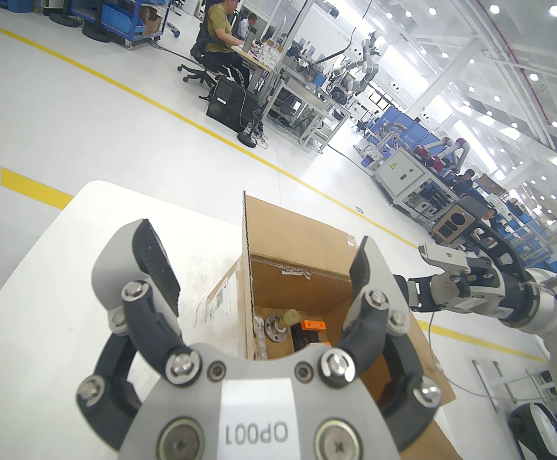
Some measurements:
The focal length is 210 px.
(1) Compute the depth of the surface at (337, 42) in camera coordinates. Round it. Spell it out.
Solution: four hundred eighty-one centimetres
(2) depth from camera for the surface at (342, 188)
Round it. Spell it out.
Solution: three hundred thirty-four centimetres
(3) For the log: distance between the surface at (114, 165) and the surface at (357, 183)? Round it. Spell it out.
Solution: three hundred eighty-nine centimetres
(4) How far is the surface at (254, 182) from me, looking through this camera? Round it. Spell it out.
Solution: two hundred four centimetres
(5) Under 200 centimetres from the camera, the surface at (357, 183)?
Solution: no
